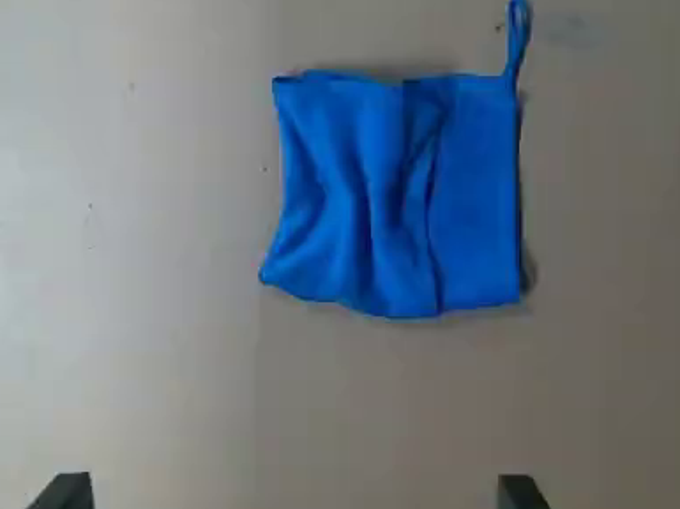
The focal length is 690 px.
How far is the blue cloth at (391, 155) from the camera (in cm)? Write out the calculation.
Real size ≈ 14.1 cm
Opposite edges: (284, 153), (517, 158)
Size in the image = √((517 - 284)² + (158 - 153)²) = 233 px
Distance = focal length × real size / size in the image = 690 × 14.1 / 233 = 41.8 cm
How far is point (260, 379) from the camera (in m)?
0.46
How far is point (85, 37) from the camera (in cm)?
41.5
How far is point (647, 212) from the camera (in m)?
0.42
